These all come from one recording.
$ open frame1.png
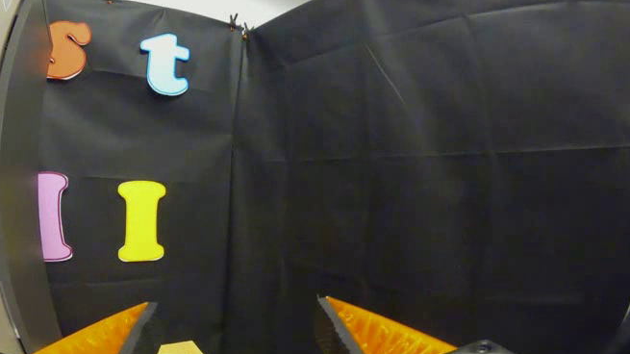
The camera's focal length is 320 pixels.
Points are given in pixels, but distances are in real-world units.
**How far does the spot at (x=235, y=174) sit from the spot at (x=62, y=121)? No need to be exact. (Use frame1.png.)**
62 cm

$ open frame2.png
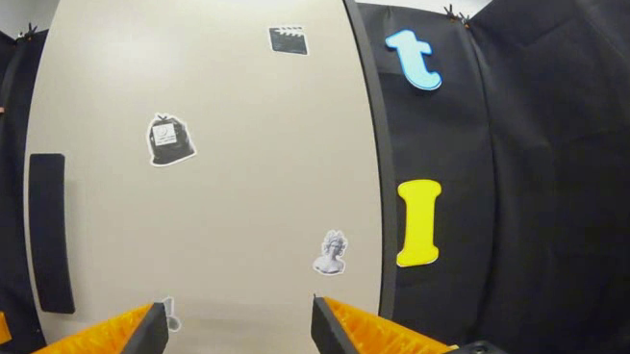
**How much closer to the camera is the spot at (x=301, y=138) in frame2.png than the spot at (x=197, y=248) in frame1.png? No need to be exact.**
66 cm

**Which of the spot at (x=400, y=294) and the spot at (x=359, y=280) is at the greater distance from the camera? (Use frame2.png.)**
the spot at (x=400, y=294)

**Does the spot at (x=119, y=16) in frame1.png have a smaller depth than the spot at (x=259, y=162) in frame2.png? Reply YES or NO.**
NO

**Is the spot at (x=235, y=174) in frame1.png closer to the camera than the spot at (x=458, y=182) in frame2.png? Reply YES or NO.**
NO

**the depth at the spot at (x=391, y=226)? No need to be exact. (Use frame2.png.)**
32 cm

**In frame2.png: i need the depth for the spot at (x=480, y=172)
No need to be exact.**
89 cm

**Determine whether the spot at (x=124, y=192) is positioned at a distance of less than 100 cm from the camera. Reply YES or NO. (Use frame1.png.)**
YES

